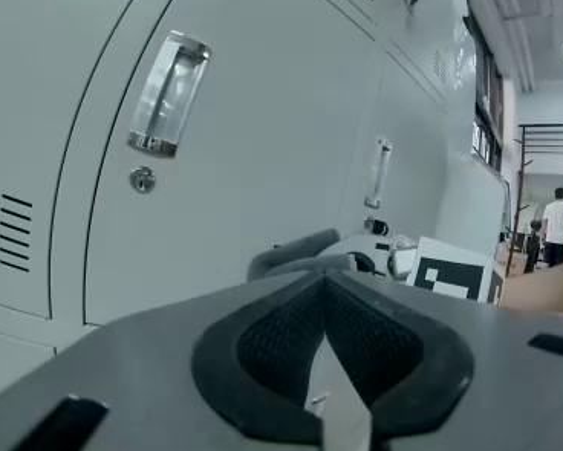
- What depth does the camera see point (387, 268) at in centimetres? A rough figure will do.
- 19 cm
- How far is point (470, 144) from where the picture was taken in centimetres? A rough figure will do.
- 68 cm
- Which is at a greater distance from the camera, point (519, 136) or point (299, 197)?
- point (519, 136)
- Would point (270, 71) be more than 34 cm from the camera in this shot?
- no
